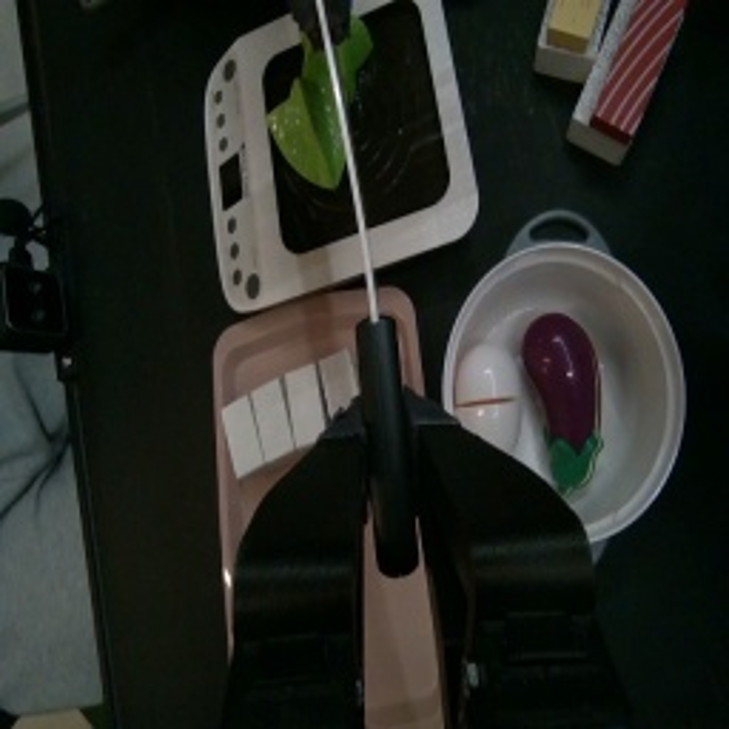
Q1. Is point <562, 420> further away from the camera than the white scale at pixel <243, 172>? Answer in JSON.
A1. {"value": false}

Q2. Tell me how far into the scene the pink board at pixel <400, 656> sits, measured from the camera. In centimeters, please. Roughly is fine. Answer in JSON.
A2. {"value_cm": 30}

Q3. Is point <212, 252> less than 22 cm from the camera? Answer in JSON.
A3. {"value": false}

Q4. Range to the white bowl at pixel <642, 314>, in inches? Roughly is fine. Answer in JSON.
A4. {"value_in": 10}

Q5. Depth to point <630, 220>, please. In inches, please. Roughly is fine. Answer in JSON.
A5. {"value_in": 11}

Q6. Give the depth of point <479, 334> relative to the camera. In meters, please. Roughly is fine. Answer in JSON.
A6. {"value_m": 0.27}

